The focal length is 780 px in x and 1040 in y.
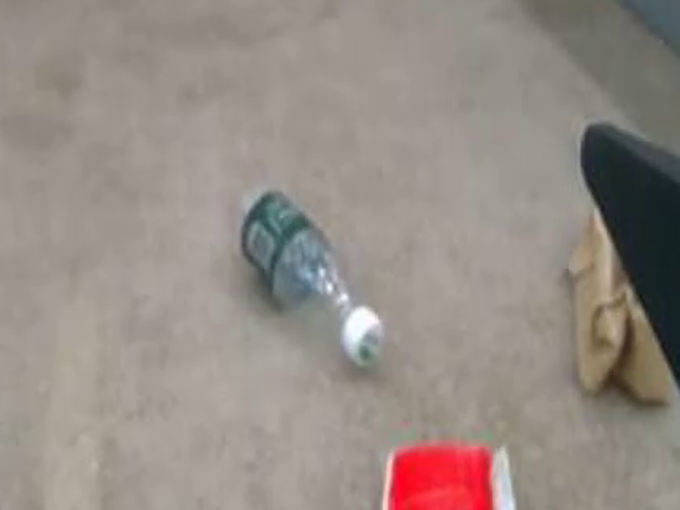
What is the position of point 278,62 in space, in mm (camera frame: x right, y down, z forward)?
(-84, -195, 1048)

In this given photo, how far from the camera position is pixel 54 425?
60.8cm

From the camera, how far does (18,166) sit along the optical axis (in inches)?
33.89

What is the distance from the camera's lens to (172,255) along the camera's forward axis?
759 mm

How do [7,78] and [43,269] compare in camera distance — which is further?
[7,78]

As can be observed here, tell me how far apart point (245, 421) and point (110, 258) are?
220 millimetres

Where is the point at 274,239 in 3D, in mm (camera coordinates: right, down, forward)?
(-59, -11, 685)

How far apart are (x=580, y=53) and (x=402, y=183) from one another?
13.94 inches

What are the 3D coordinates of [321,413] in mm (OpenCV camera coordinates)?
(-17, 92, 631)

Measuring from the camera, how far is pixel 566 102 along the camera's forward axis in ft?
3.20

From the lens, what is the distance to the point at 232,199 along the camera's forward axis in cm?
82.6

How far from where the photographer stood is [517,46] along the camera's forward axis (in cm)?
108.4

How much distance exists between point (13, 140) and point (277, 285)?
1.371 feet

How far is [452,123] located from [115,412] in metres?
0.49

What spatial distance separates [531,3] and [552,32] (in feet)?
0.27

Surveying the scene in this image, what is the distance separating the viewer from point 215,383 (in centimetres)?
64.6

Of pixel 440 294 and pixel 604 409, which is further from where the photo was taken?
pixel 440 294

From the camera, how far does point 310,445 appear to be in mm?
608

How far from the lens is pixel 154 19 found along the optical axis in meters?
1.15

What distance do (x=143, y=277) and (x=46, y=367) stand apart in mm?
120

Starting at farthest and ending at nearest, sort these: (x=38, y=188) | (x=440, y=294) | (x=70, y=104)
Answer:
(x=70, y=104), (x=38, y=188), (x=440, y=294)

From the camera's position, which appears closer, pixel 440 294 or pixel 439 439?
pixel 439 439

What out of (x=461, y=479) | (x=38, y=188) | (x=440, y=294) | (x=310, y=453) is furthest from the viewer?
(x=38, y=188)
